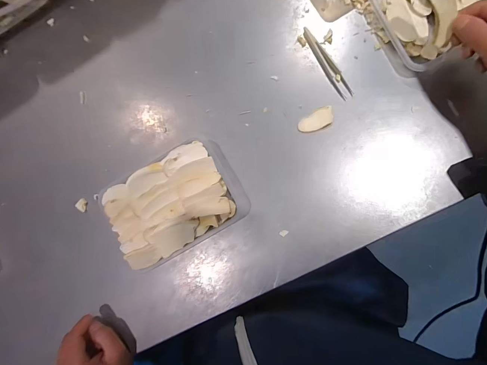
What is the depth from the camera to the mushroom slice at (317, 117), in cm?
35.8
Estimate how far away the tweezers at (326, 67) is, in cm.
35.1
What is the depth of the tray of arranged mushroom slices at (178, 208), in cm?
37.0
